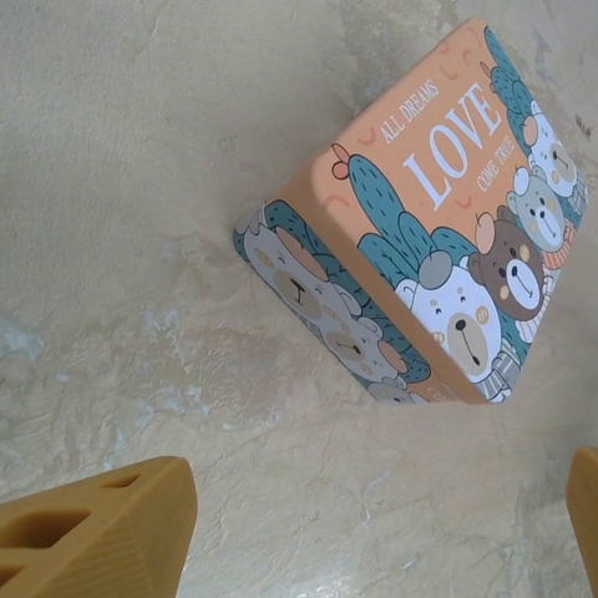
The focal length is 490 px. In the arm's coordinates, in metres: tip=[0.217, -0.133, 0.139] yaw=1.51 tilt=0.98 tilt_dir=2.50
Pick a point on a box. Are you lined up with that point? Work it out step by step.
Box: pixel (415, 243)
Spot straight below the gripper: (169, 460)
Offset right in the picture ≈ 0.062 m
Offset up in the picture ≈ 0.084 m
Picture right, in the arm's axes = (cos(yaw), sin(yaw)) = (cos(1.51), sin(1.51)) = (0.061, 0.998)
Picture up, in the arm's axes = (-sin(yaw), cos(yaw)) = (-0.998, 0.061)
Move = offset right · picture right + offset up · picture up = 0.062 · (0.061, 0.998) + 0.084 · (-0.998, 0.061) = (-0.080, 0.067) m
Target = tip + move = (0.217, -0.133) + (-0.080, 0.067) = (0.137, -0.066) m
Distance to move = √((-0.080)² + 0.067²) = 0.104 m
Lined up (within 0.02 m)? 0.104 ≥ 0.02, so no
